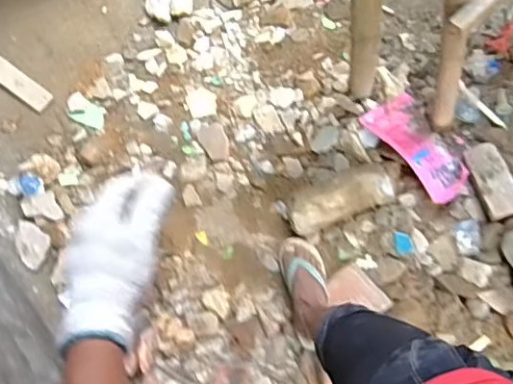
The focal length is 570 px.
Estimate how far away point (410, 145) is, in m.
1.557
